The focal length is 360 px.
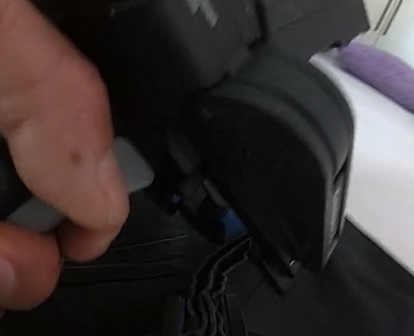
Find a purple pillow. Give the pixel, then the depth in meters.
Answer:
[388, 76], 1.038 meters

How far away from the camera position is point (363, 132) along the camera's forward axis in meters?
0.611

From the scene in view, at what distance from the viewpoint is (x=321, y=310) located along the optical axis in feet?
0.647

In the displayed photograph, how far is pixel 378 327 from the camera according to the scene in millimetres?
195

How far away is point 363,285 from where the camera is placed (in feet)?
0.733

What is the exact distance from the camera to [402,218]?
38.7 centimetres

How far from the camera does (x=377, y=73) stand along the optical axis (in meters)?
1.054
